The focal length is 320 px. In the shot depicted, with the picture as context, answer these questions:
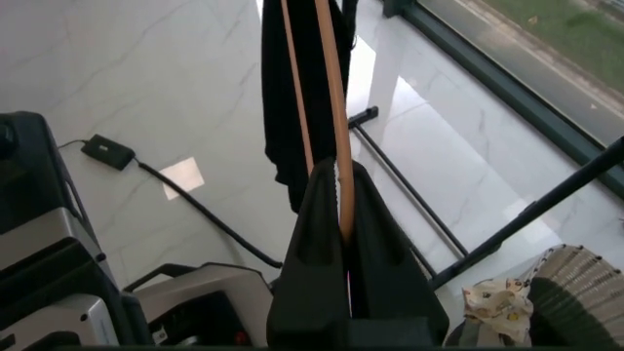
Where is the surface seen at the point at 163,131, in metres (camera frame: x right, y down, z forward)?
(-0.672, -0.200, 1.413)

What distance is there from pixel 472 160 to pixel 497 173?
4.37 inches

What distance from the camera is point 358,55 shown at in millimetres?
1674

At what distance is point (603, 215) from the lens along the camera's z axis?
120.0cm

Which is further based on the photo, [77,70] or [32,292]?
[77,70]

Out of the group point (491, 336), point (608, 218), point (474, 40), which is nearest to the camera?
point (491, 336)

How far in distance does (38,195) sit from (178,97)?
122.5cm

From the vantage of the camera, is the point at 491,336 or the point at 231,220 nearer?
the point at 491,336

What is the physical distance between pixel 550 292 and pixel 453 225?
42.9 centimetres

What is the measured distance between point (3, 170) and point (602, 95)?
5.630 feet

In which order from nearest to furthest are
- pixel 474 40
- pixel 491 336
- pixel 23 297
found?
pixel 23 297
pixel 491 336
pixel 474 40

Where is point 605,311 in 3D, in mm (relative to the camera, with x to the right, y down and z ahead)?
(665, 309, 699)

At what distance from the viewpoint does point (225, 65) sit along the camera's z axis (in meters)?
1.66

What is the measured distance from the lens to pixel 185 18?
1.84 metres

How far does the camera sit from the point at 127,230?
1169mm

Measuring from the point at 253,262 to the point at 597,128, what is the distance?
143.6 centimetres

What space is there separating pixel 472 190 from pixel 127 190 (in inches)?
55.16

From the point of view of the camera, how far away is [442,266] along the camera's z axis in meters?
1.13

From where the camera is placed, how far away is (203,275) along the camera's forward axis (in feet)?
2.77

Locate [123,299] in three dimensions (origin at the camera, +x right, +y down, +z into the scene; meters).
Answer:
(-0.266, 0.176, 0.436)

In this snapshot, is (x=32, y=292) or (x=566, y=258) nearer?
(x=32, y=292)

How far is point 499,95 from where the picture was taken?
58.04 inches

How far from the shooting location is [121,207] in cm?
121.8
